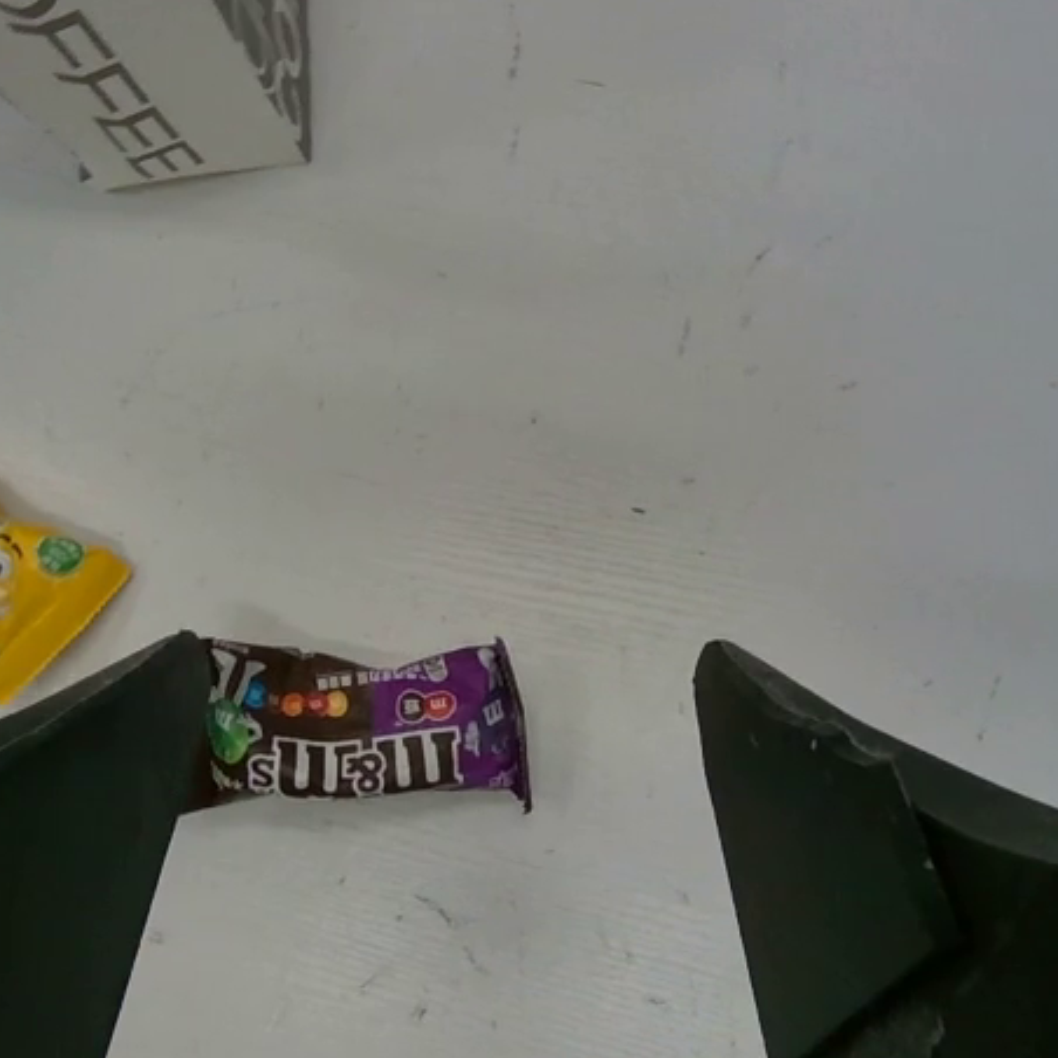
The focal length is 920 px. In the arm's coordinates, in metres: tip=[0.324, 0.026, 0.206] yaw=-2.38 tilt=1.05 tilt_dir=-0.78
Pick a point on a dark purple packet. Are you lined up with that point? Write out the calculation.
Dark purple packet: at (303, 726)
Going straight down, the gripper lands at: (494, 688)
Gap right in the picture ≈ -0.065 m
Gap up in the picture ≈ -0.013 m
Picture right, in the arm's axes = (cos(yaw), sin(yaw)) = (cos(-2.38), sin(-2.38)) = (-0.724, -0.690)
Picture up, in the arm's axes = (-sin(yaw), cos(yaw)) = (0.690, -0.724)
Move = gap right × picture right + gap up × picture up = -0.065 × (-0.724, -0.690) + (-0.013) × (0.690, -0.724) = (0.038, 0.054) m
New position = tip + move = (0.324, 0.026) + (0.038, 0.054) = (0.362, 0.080) m
Length of the move = √(0.038² + 0.054²) = 0.066 m
Lined up (within 0.02 m)? 0.066 ≥ 0.02, so no
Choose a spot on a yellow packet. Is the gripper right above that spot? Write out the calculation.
Yellow packet: at (15, 586)
Going straight down, the gripper lands at: (494, 688)
Gap right in the picture ≈ -0.170 m
Gap up in the picture ≈ 0.035 m
Picture right, in the arm's axes = (cos(yaw), sin(yaw)) = (cos(-2.38), sin(-2.38)) = (-0.724, -0.690)
Picture up, in the arm's axes = (-sin(yaw), cos(yaw)) = (0.690, -0.724)
Move = gap right × picture right + gap up × picture up = -0.170 × (-0.724, -0.690) + 0.035 × (0.690, -0.724) = (0.147, 0.092) m
New position = tip + move = (0.324, 0.026) + (0.147, 0.092) = (0.471, 0.118) m
Length of the move = √(0.147² + 0.092²) = 0.173 m
Lined up (within 0.02 m)? 0.173 ≥ 0.02, so no
